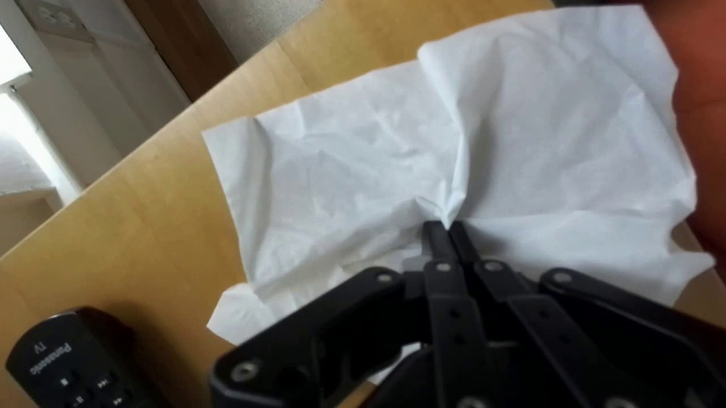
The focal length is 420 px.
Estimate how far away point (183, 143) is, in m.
0.178
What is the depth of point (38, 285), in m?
0.203
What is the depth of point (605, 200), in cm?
14.8
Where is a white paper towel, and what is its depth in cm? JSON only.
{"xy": [507, 135], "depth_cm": 14.9}
